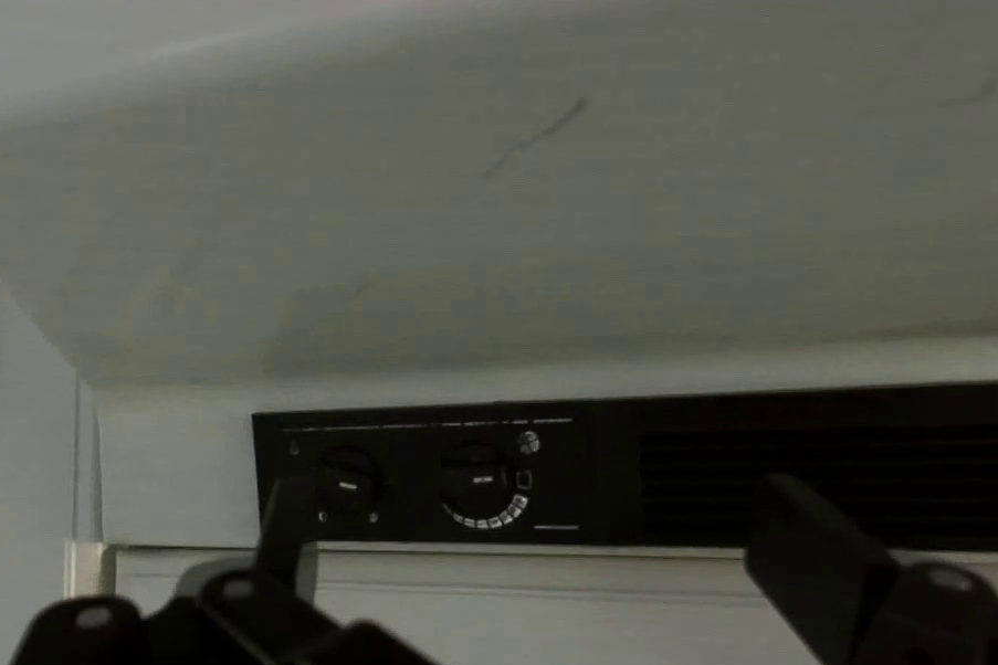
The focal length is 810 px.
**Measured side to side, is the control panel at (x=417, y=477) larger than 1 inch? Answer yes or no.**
yes

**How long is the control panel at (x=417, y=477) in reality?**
Best guess, 5.1 inches.

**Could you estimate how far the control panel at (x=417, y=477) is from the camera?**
11.7 inches or so.

